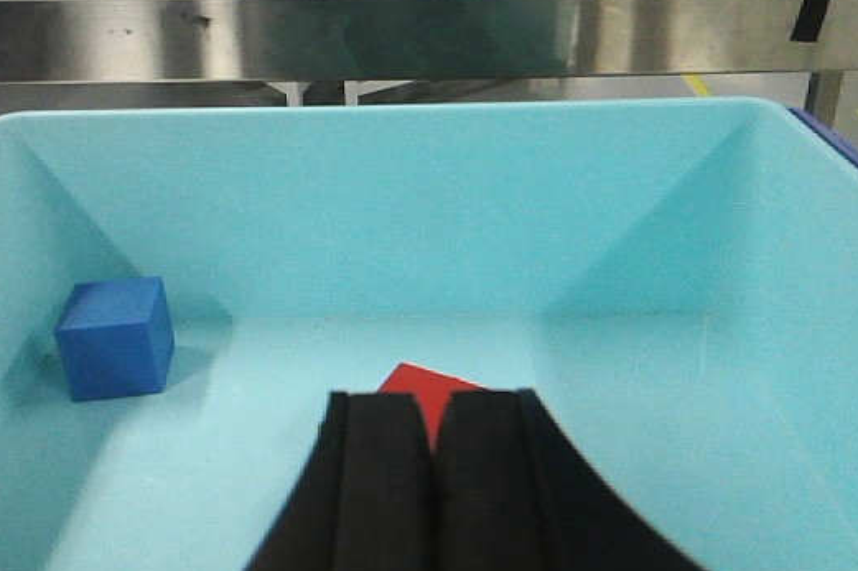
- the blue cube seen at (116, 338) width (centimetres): 4.5
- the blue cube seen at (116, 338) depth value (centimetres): 30.7
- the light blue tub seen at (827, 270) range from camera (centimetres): 27.5
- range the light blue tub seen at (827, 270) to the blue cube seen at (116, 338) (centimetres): 25.5
